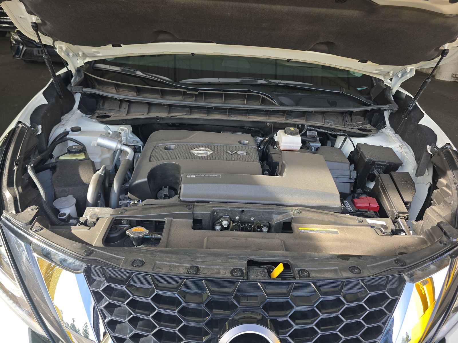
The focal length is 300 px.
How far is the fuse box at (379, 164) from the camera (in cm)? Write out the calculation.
Endpoints: (351, 162), (402, 162)
Real size ≈ 19.0 cm
Size in pixels = 402 - 351 = 51 px
Depth = focal length × real size / size in pixels = 300 × 19.0 / 51 = 111.8 cm
